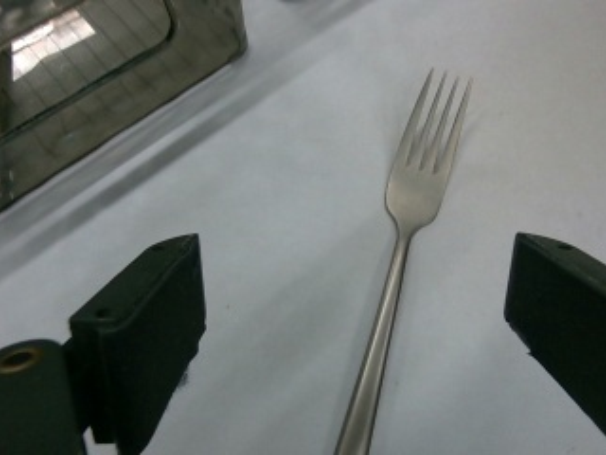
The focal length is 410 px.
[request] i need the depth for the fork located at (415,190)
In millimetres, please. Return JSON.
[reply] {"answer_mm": 172}
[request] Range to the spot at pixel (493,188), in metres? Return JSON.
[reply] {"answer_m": 0.173}
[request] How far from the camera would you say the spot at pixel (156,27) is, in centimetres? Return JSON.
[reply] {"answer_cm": 19.7}
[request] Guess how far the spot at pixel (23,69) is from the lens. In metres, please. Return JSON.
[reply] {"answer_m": 0.190}
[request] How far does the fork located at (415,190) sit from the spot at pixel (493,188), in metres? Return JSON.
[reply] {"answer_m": 0.034}
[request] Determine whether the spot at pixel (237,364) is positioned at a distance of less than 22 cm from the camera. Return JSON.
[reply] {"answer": true}
